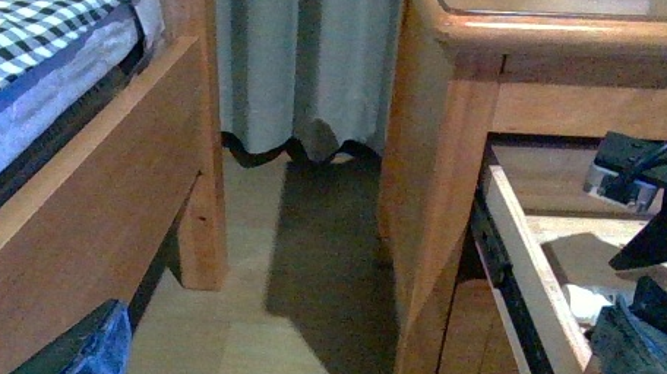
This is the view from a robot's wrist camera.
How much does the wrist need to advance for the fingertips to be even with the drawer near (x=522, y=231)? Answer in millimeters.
roughly 218 millimetres
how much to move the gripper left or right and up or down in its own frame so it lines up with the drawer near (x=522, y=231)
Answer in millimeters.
right by 122 millimetres, down by 121 millimetres
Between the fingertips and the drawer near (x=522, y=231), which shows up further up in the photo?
the drawer near (x=522, y=231)
